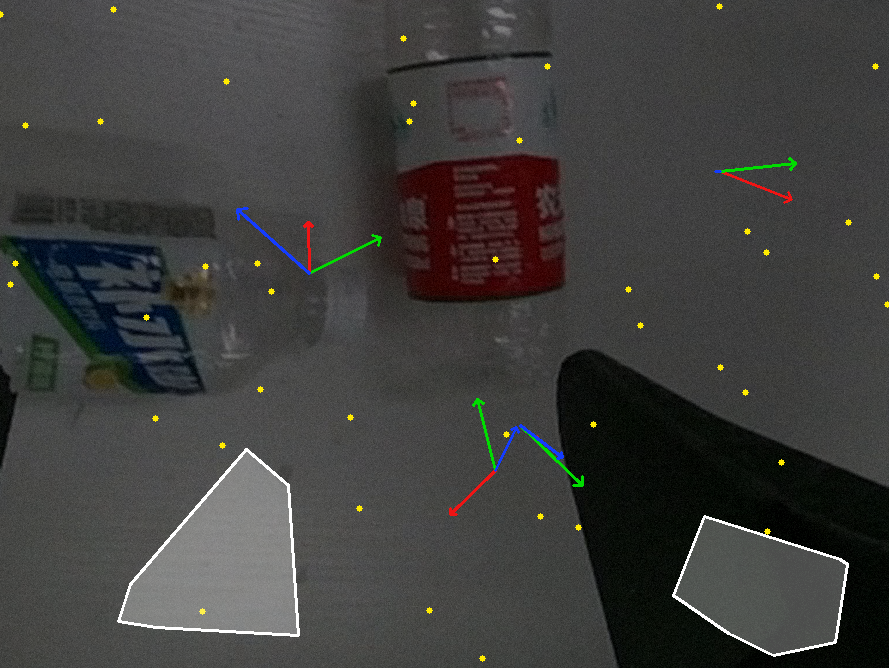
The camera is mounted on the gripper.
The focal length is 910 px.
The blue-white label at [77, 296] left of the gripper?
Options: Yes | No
Yes
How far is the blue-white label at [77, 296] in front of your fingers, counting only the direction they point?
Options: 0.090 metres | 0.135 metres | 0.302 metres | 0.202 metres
0.090 metres
